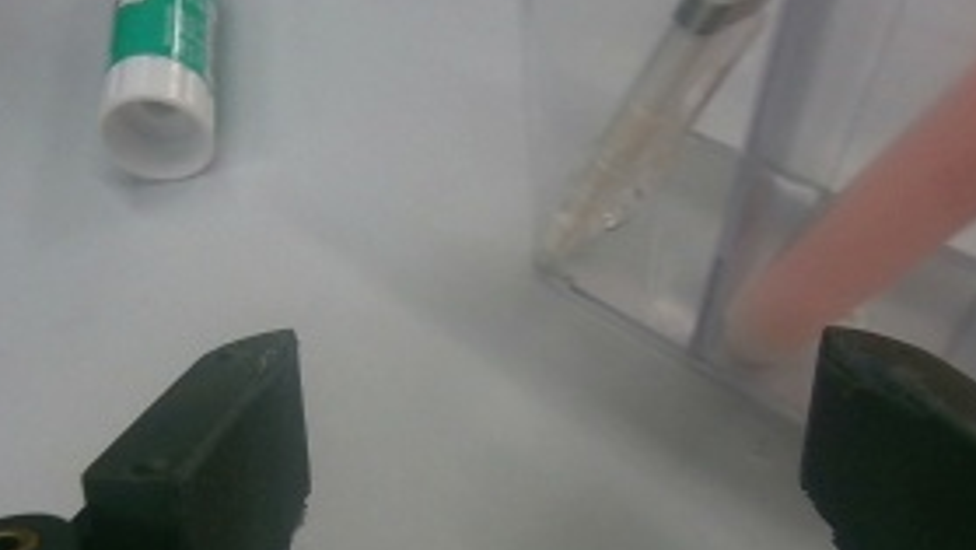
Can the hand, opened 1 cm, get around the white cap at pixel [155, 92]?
No
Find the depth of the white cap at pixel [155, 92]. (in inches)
Around 6.6 in
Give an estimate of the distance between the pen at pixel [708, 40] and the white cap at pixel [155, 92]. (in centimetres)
Around 11.8 cm
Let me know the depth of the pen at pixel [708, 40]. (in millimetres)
Around 123 mm
